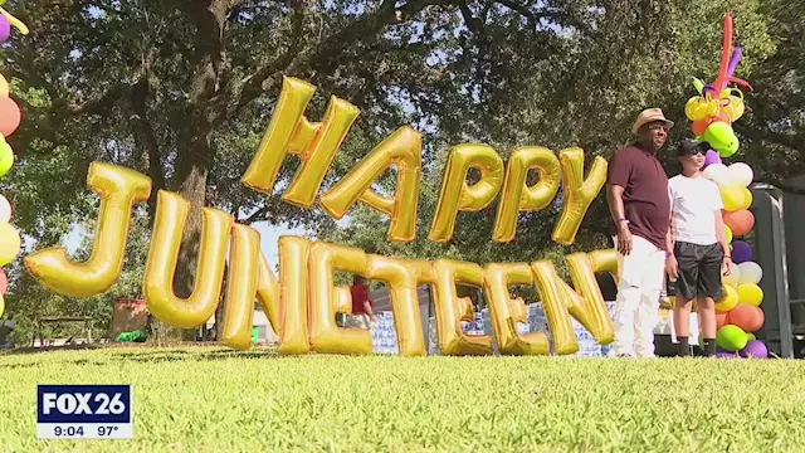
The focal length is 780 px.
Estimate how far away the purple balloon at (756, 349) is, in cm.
686.9
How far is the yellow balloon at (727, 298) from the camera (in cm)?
683.6
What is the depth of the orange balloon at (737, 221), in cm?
702.0
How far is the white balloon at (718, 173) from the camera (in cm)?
682.4
